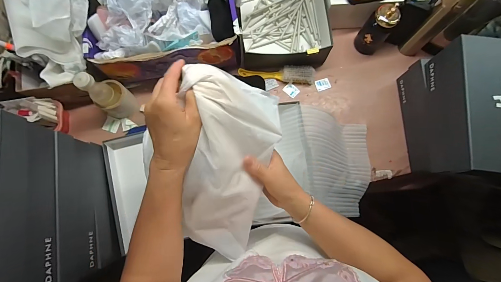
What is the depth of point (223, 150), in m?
0.299
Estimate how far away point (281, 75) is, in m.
0.733
